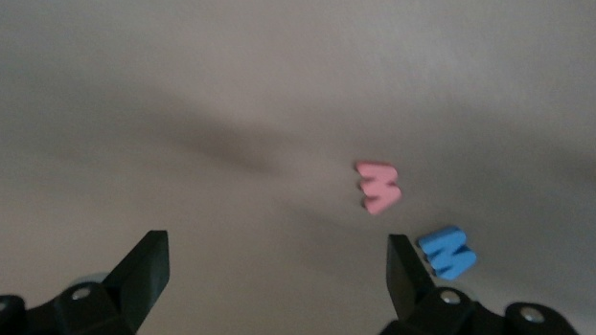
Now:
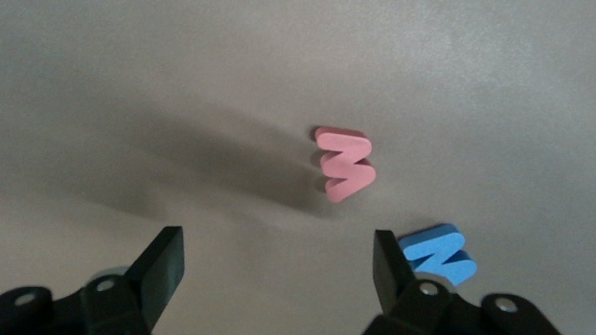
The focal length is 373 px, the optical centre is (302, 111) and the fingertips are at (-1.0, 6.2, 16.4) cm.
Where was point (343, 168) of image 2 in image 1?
[377, 189]
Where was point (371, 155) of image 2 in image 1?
[397, 179]
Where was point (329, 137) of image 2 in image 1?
[365, 167]
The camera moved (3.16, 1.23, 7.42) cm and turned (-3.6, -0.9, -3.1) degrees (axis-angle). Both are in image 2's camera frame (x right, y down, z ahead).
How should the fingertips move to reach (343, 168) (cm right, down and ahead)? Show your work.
In image 1: (377, 189)
Lens distortion: small
Corrected for the turn = (377, 189) rotated by (3.6, 0.9, 3.1) degrees = (379, 169)
Disparity in x = 379 - 343 = 36 px
Pixels from centre = 379 - 302 = 77 px
Depth = (focal length × move right - pixels from centre × move ahead) / disparity = (373 × 3.16 - 77 × 7.42) / 36 = (1178.68 - 571.34) / 36 = 607.34 / 36 = 16.9 cm
Right of the camera = (x - centre x) × depth / focal length = (343 - 302) × 16.9 / 373 = 1.9 cm
Down from the camera = (y - centre y) × depth / focal length = (168 - 111) × 16.9 / 373 = 2.6 cm
Offset = (right, down, depth) - fingertips = (1.9, 2.6, 16.9) - (-1.0, 6.2, 16.4) = (2.9, -3.6, 0.5) cm
If I closed now, would that point be between the fingertips? no
